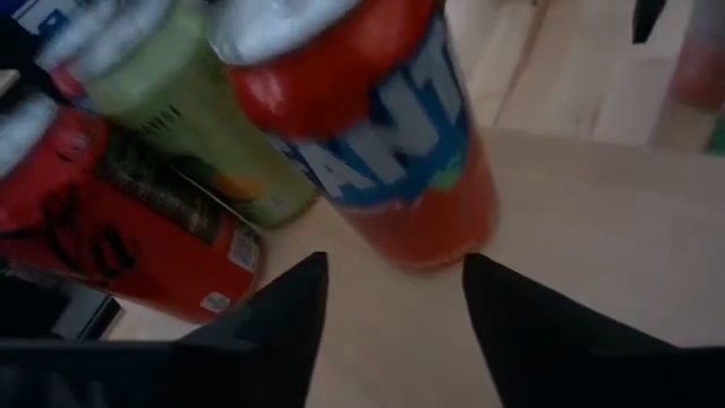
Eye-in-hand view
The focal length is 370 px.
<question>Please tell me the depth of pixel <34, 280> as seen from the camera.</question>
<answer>It's about 183.6 cm away.</answer>
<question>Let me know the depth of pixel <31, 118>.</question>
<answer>13.7 cm, roughly.</answer>
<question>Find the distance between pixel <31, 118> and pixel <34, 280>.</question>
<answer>The distance is about 233.2 cm.</answer>
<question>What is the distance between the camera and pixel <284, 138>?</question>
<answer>I'd estimate 10.1 cm.</answer>
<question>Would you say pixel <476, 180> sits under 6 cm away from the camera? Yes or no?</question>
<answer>No</answer>
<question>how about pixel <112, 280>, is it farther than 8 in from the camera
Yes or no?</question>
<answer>No</answer>
